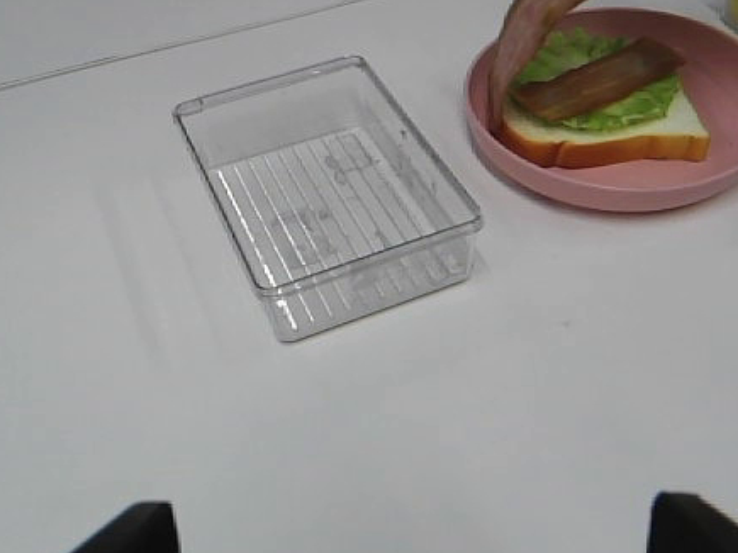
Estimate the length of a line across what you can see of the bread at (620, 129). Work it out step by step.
Real span ~ 13.2 cm
Opposite edges: (499, 135), (702, 125)
Span in the image = sqrt((702 - 499)**2 + (135 - 125)**2) = 203 px
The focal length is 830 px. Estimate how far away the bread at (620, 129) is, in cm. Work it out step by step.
Depth = focal length * real span / span in the image = 830 * 13.2 / 203 = 54.0 cm
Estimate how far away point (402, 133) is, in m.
0.535
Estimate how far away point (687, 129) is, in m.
0.547
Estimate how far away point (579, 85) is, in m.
0.567
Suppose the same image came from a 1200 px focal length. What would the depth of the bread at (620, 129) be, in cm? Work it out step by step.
Depth = focal length * real span / span in the image = 1200 * 13.2 / 203 = 78.0 cm
